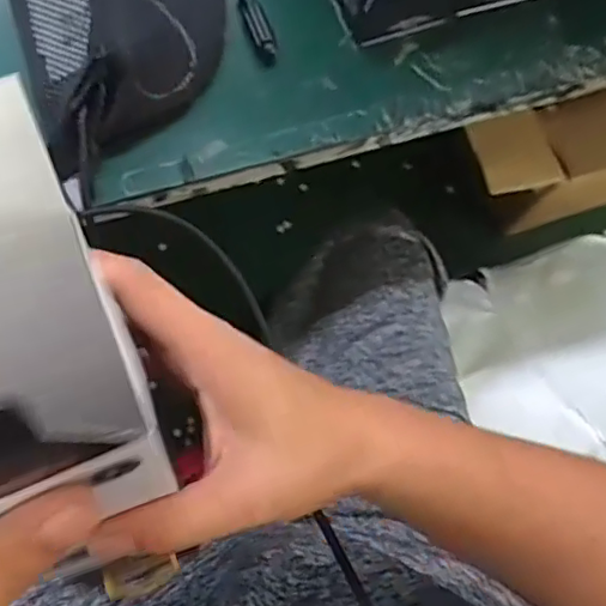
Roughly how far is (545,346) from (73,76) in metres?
0.838

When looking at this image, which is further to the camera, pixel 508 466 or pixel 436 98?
pixel 436 98

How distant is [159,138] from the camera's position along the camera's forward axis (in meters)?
0.448

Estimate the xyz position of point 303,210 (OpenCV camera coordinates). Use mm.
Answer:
(-8, -174, 1289)

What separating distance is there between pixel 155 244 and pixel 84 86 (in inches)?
32.46

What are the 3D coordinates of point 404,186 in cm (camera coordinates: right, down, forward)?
(18.8, -23.3, 140.7)

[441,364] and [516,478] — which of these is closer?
[516,478]

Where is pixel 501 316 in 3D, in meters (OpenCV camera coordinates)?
(0.280, 0.021, 1.069)

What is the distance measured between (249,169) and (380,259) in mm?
264

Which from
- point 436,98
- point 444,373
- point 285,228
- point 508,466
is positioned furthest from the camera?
point 285,228

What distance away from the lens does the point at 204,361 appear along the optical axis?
24.7cm

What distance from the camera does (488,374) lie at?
1.055m

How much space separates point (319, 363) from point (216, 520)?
0.395 metres

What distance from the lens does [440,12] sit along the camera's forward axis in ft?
1.653

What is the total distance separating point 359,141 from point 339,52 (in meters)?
0.073

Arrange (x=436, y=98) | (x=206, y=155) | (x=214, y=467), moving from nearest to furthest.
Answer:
(x=214, y=467)
(x=206, y=155)
(x=436, y=98)

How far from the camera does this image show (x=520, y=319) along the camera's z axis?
1063mm

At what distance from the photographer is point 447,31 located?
0.517 metres

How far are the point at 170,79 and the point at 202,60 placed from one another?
1.08 inches

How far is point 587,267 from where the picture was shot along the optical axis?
3.795 ft

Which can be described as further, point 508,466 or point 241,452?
point 508,466

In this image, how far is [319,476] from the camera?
263 mm

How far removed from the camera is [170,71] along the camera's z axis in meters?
0.453
